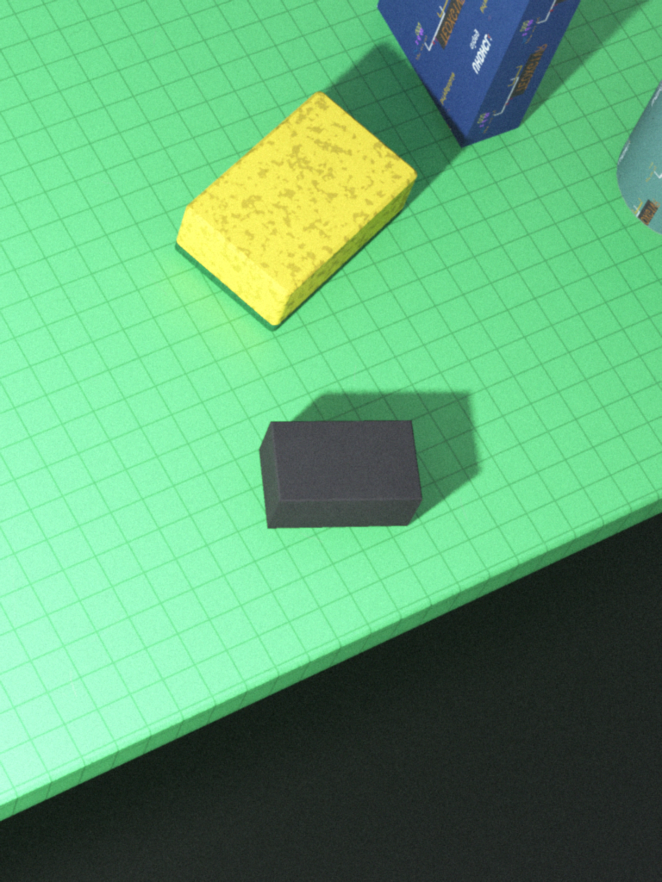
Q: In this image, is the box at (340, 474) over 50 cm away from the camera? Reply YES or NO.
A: YES
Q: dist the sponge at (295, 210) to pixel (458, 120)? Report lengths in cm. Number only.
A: 13
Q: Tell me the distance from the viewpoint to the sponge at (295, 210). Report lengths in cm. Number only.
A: 126
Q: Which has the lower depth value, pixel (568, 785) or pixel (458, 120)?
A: pixel (458, 120)
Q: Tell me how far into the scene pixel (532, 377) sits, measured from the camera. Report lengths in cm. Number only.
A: 130
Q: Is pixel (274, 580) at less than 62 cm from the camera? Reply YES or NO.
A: NO
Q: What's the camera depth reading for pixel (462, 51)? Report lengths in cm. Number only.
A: 131
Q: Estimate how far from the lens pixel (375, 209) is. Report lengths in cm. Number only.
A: 127
